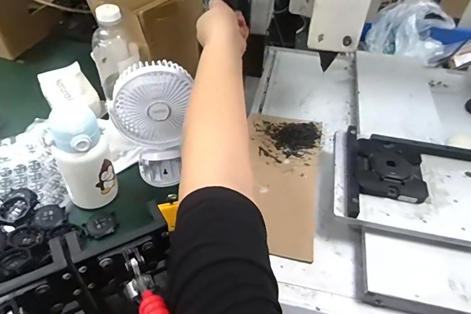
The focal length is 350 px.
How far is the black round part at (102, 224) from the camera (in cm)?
58.6
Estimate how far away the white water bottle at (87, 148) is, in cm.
56.4
